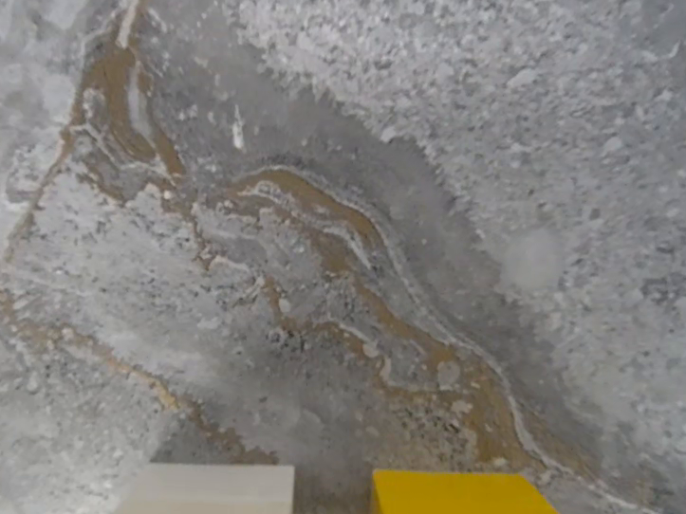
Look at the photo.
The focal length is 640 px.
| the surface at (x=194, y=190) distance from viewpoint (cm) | 12.1 |
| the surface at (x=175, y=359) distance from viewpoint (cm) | 12.2 |
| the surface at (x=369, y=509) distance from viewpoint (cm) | 12.5 |
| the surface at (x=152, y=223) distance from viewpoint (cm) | 12.1 |
